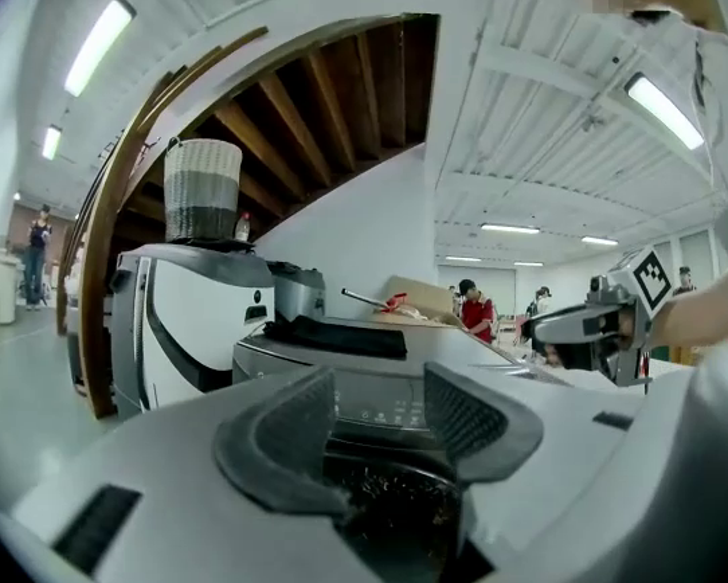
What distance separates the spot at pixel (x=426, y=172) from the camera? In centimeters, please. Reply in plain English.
Approximately 185.7 cm.
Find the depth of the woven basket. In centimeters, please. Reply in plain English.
65.8 cm.
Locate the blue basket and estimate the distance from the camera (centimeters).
There isn't a blue basket in this view.
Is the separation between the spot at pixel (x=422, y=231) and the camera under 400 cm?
Yes
